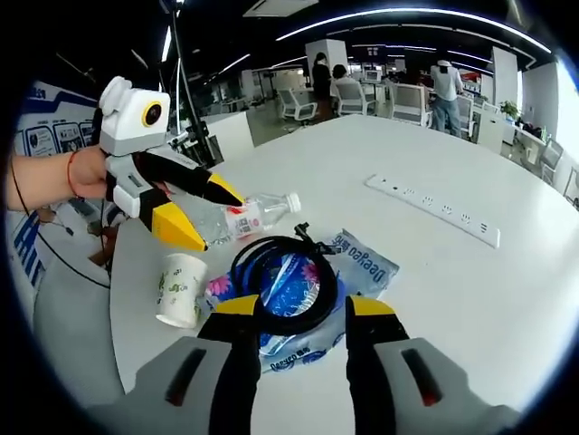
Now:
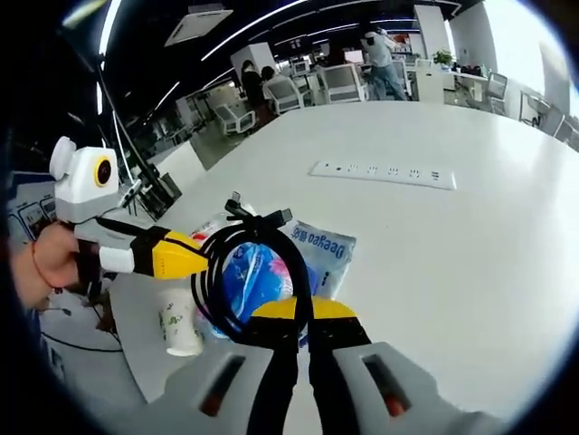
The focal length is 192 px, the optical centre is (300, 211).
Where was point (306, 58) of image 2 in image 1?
[378, 68]
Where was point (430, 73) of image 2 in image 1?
[494, 120]
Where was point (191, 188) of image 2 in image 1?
[235, 158]
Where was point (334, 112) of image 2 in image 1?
[395, 130]
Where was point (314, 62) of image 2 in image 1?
[385, 75]
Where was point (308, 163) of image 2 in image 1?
[364, 172]
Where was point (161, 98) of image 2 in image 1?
[228, 64]
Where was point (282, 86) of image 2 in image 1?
[350, 88]
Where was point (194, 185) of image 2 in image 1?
[239, 156]
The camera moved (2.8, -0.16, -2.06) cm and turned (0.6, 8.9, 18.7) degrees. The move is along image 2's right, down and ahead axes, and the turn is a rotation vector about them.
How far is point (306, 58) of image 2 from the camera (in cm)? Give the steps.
Match in image 1: (378, 68)
Lens distortion: too large to triangulate
Depth by eye ≈ 269.4 cm
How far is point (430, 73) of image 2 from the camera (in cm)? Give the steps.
Match in image 1: (494, 120)
Lens distortion: too large to triangulate
Depth by eye ≈ 166.7 cm
